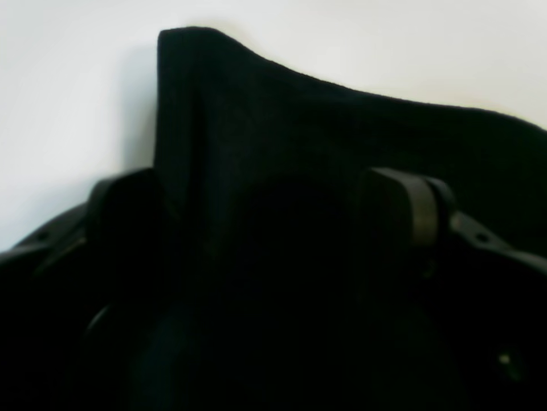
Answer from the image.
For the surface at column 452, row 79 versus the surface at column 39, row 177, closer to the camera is the surface at column 39, row 177.
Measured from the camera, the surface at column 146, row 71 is 147 mm away.
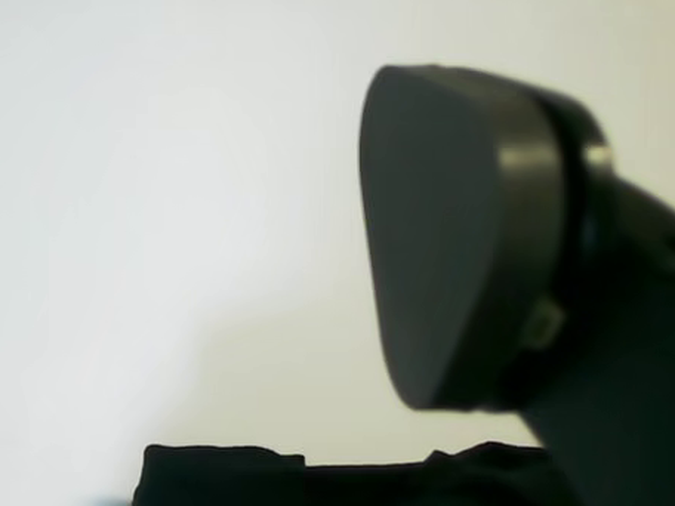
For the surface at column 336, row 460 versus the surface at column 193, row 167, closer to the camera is the surface at column 336, row 460.
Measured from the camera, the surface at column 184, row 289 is 360 mm away.
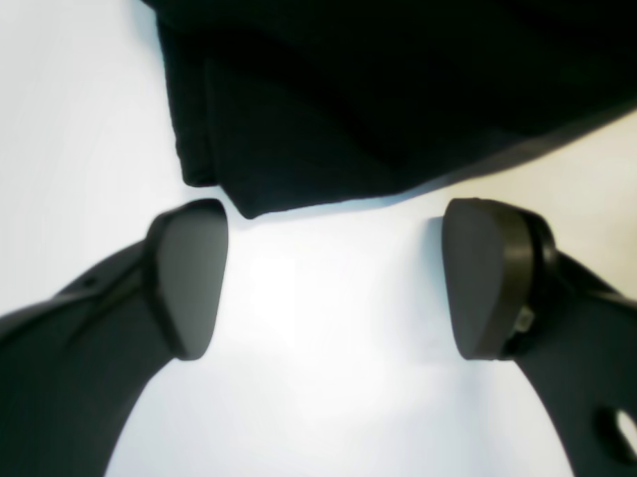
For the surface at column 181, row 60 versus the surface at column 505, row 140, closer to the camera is the surface at column 505, row 140.
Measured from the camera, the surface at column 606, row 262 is 119 mm away.
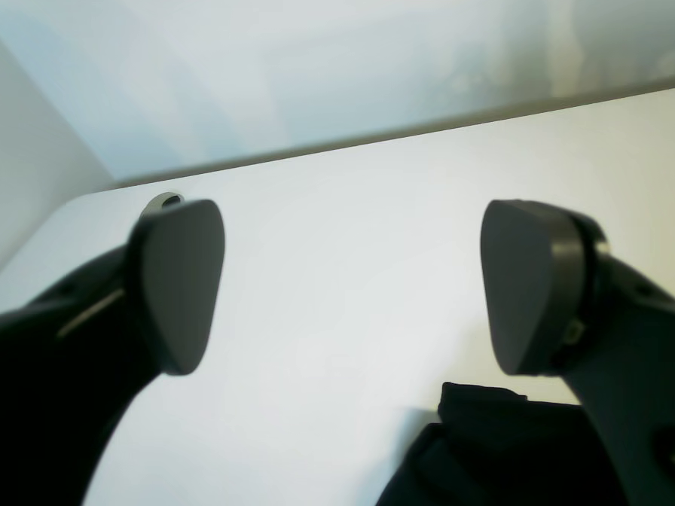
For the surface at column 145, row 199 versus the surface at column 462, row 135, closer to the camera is the surface at column 462, row 135.
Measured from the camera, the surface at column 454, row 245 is 395 mm away.
